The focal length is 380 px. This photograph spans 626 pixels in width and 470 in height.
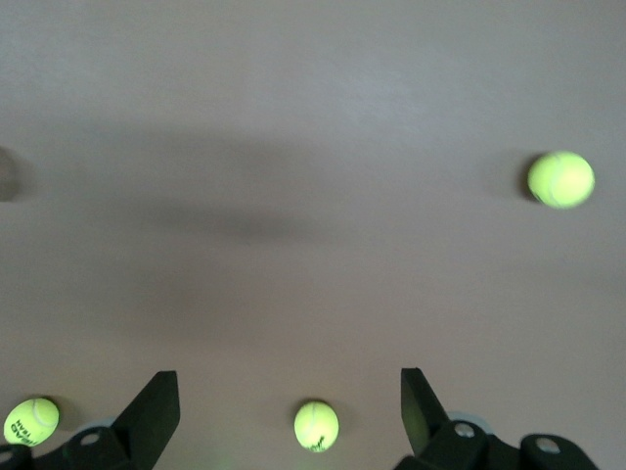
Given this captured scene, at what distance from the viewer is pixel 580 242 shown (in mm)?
523

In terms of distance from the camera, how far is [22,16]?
1.468 feet

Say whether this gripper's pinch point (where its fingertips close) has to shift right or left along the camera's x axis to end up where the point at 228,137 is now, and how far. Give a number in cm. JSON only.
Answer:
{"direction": "left", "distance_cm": 10.1}

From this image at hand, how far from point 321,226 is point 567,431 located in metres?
0.540

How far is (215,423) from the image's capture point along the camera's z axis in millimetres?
626

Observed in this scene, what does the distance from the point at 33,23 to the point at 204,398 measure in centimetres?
56.3

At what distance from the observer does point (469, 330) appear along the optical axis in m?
0.567

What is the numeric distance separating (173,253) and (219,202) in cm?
10.3

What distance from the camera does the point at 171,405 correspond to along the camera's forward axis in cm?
14.4

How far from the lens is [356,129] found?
0.483 meters

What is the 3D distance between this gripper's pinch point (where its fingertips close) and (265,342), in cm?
43.1

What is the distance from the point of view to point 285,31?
17.67 inches

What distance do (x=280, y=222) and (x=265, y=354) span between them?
8.41 inches

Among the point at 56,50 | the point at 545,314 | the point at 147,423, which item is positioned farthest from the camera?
the point at 545,314

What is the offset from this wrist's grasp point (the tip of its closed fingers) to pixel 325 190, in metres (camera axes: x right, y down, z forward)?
(0.024, -0.121, 0.343)

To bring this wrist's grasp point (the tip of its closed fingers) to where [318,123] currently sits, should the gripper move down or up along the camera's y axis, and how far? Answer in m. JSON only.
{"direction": "up", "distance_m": 0.203}

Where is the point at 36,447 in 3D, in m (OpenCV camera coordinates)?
(-0.481, 0.365, 0.649)

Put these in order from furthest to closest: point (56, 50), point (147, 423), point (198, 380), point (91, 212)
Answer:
point (198, 380) > point (91, 212) > point (56, 50) > point (147, 423)

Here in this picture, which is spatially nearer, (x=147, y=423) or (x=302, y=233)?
(x=147, y=423)

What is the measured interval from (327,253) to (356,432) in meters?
0.322

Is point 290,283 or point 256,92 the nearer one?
point 256,92

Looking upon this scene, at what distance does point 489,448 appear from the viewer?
9.9cm

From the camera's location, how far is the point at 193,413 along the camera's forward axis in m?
0.620

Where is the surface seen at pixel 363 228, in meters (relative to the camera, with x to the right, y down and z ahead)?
(0.066, -0.011, 0.522)

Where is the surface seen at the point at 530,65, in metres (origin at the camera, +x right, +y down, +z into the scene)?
(0.262, -0.209, 0.457)

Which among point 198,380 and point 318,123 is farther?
point 198,380

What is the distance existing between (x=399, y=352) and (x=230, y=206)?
1.100 feet
